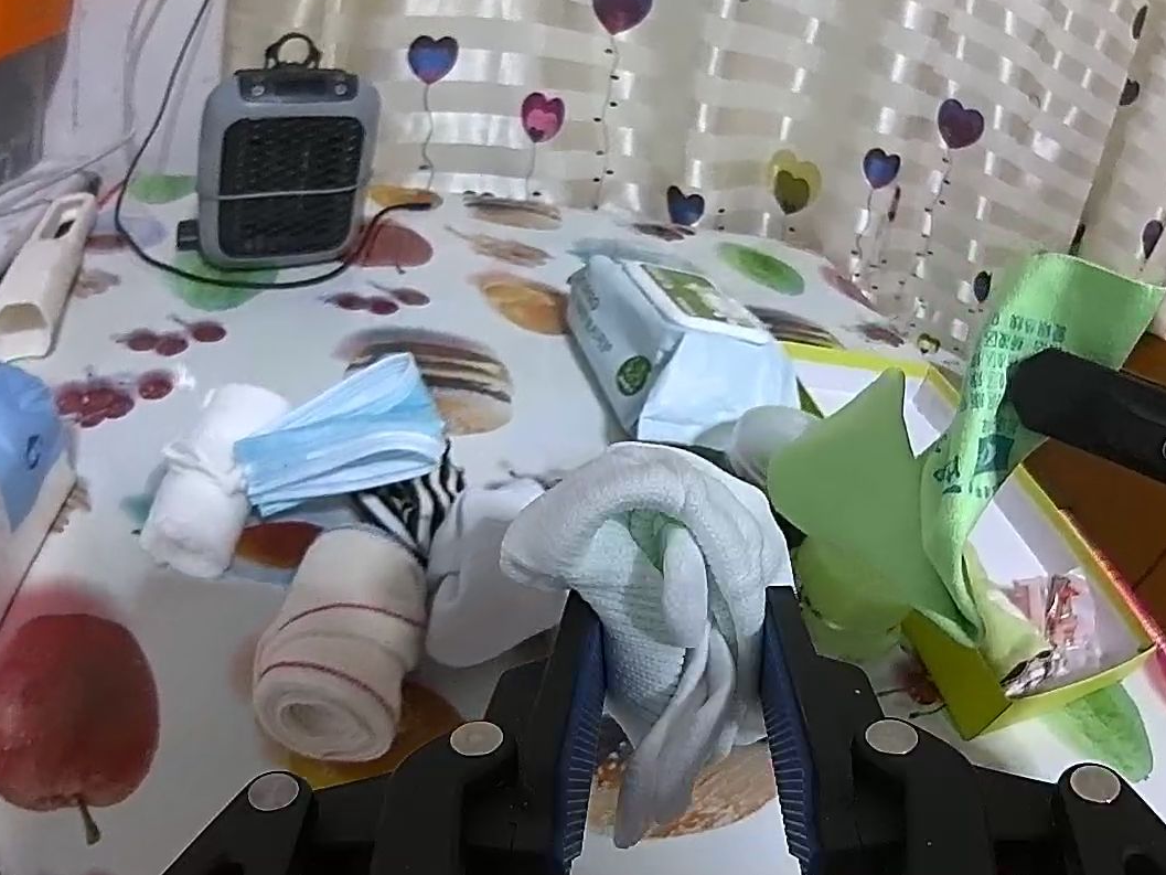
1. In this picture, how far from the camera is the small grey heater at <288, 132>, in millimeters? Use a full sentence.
Relative to the camera, the small grey heater at <288, 132> sits at a depth of 331 mm.
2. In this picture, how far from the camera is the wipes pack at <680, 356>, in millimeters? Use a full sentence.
Relative to the camera, the wipes pack at <680, 356> sits at a depth of 337 mm.
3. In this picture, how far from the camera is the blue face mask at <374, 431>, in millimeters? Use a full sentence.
Relative to the camera, the blue face mask at <374, 431> sits at a depth of 225 mm.
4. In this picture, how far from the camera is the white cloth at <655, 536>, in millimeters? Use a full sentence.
Relative to the camera, the white cloth at <655, 536> sits at a depth of 107 mm.
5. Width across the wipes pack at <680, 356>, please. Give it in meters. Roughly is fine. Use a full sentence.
The physical width of the wipes pack at <680, 356> comes out to 0.09 m.
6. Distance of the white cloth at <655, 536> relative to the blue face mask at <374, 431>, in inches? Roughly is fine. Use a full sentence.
distance from the blue face mask at <374, 431> to the white cloth at <655, 536> is roughly 6 in
